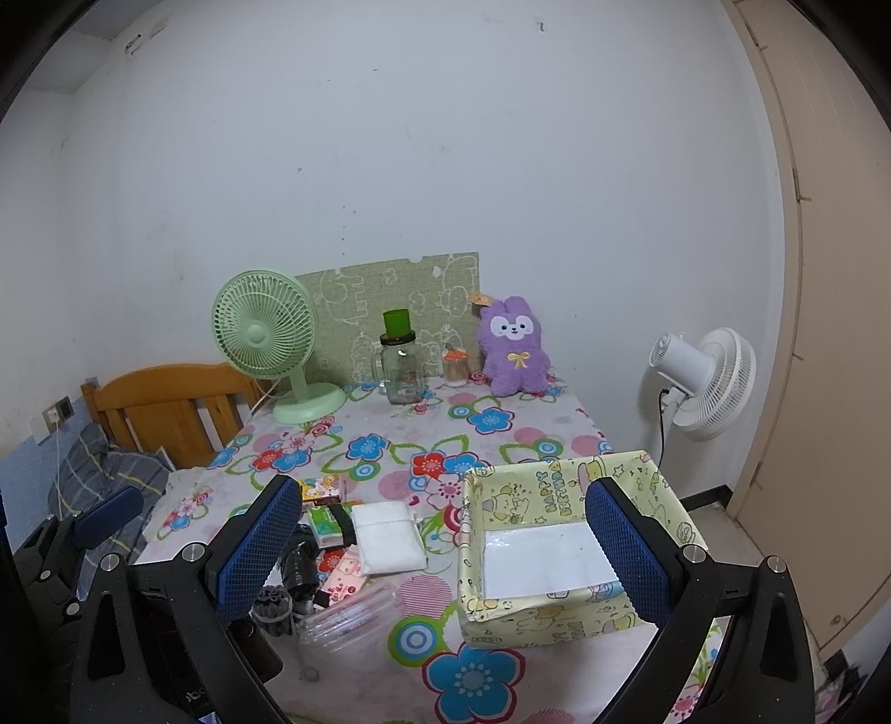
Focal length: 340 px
How wide is the purple plush rabbit at (508, 335) from the gripper's point of view?
The span of the purple plush rabbit at (508, 335) from edge to edge is 12.1 cm.
Depth reading at the green desk fan at (264, 323)?
The z-distance from the camera to the green desk fan at (264, 323) is 54.5 cm.
Measure the straight-line distance from the green desk fan at (264, 323) to the purple plush rabbit at (508, 335).
Measured point to point, the green desk fan at (264, 323) and the purple plush rabbit at (508, 335) are 47.2 cm apart.
What's the camera depth reading for the purple plush rabbit at (508, 335)?
The range from the camera to the purple plush rabbit at (508, 335) is 68.8 cm.
